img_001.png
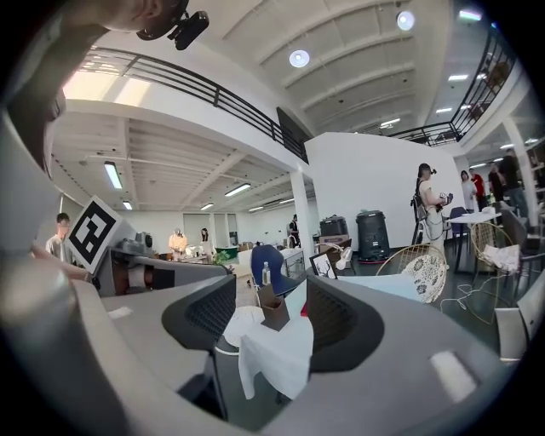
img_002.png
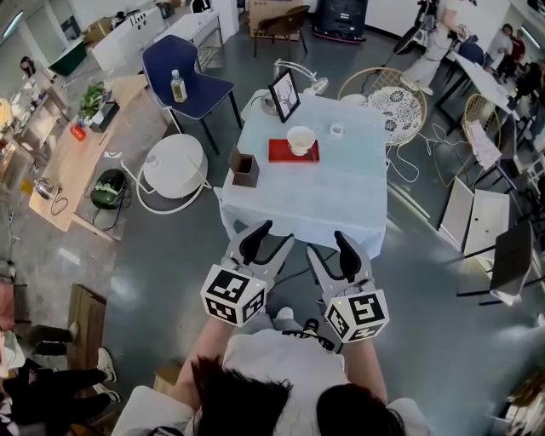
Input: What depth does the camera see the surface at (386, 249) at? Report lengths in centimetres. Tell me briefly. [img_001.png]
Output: 200 centimetres.
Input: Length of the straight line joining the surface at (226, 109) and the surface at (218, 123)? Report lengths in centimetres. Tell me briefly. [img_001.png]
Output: Roughly 64 centimetres.
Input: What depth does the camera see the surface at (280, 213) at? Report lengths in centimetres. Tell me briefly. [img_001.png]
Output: It's roughly 607 centimetres from the lens.
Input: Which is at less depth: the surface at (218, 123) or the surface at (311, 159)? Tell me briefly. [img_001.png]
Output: Should be the surface at (218, 123).
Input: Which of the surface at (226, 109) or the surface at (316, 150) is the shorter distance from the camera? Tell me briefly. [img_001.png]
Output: It's the surface at (226, 109).
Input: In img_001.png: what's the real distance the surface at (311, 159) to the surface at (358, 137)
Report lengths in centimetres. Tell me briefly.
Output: Just about 149 centimetres.
